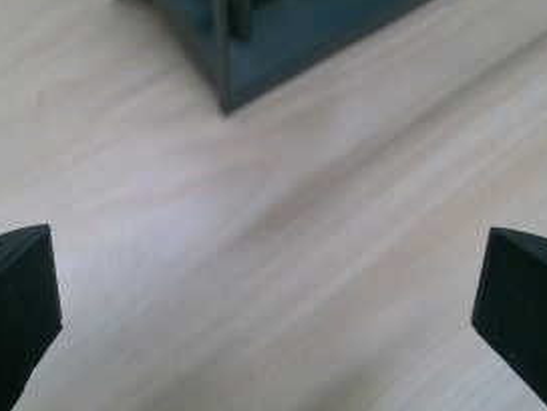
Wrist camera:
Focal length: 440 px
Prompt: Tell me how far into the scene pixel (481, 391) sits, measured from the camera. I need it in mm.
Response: 135 millimetres.

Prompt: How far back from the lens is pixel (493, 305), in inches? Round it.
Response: 3 inches.

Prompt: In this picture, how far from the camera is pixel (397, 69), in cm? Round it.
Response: 20 centimetres.

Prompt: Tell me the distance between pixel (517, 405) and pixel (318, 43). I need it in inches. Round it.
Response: 6 inches.

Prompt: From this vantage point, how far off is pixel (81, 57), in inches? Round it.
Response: 7 inches.

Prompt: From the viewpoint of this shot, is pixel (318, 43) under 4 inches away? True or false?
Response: False.

